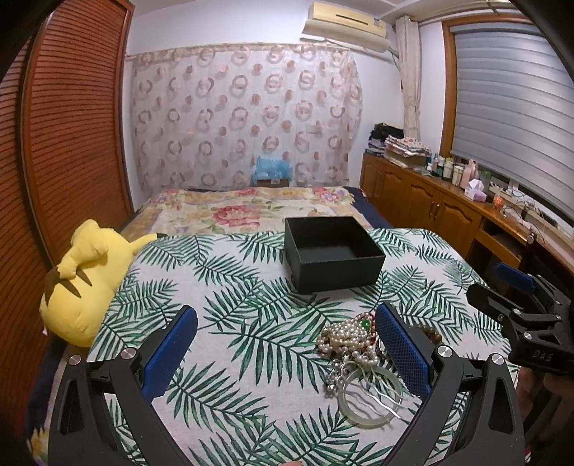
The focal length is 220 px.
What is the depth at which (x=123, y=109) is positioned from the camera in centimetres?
142.2

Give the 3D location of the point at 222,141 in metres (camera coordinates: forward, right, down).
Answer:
(1.876, -0.611, -0.974)

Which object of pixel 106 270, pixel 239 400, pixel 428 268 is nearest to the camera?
pixel 239 400

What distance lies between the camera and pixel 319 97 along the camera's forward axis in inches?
70.40

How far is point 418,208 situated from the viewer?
1467 millimetres

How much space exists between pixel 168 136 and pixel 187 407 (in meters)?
2.223

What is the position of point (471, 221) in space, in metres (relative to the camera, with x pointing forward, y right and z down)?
(0.981, 1.112, -0.138)

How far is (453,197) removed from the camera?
1.120 metres

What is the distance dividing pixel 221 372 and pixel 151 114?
2.291 metres

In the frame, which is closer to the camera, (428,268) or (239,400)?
(239,400)

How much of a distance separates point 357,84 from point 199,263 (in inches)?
91.79

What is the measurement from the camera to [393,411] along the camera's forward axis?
0.159m

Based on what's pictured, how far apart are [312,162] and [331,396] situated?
2.181 m

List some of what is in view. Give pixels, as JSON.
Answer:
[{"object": "yellow plush toy", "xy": [82, 283]}, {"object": "pearl strand", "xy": [346, 337]}, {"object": "pale green bangle", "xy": [370, 398]}]

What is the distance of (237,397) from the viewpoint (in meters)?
0.177

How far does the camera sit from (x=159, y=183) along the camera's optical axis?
6.349 ft

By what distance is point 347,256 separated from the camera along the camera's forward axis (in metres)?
0.384

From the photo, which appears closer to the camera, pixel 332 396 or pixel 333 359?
pixel 332 396
